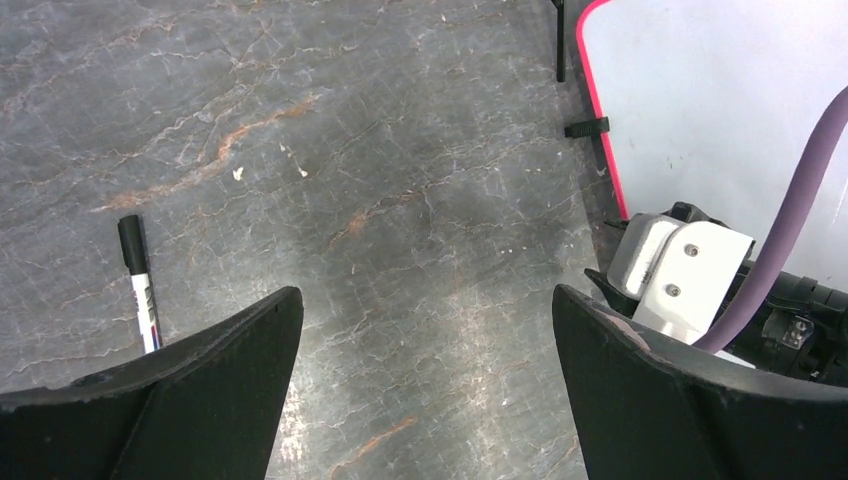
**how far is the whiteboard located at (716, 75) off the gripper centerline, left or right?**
Measured sideways from the fingers, the position of the whiteboard located at (716, 75) is 22.6 cm to the right.

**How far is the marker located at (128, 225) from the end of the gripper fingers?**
The gap between the jaw tips and the marker located at (128, 225) is about 25.9 cm.

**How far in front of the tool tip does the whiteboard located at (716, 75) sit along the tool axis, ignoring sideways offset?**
Ignoring sideways offset, the whiteboard located at (716, 75) is ahead of the fingertips along the gripper's pointing direction by 22.9 cm.

